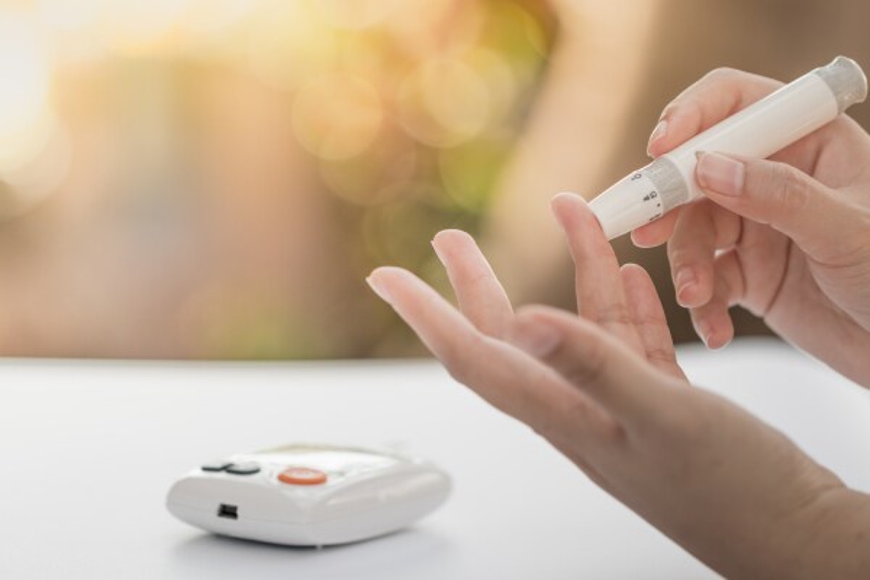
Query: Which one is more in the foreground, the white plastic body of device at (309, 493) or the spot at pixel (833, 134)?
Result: white plastic body of device at (309, 493)
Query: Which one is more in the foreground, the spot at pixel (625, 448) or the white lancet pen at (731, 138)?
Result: spot at pixel (625, 448)
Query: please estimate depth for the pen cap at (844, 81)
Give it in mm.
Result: 614
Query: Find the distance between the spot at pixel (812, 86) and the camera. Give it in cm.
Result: 61.4
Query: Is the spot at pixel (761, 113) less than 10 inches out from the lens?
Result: no
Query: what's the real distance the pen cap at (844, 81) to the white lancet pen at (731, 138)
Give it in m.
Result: 0.043
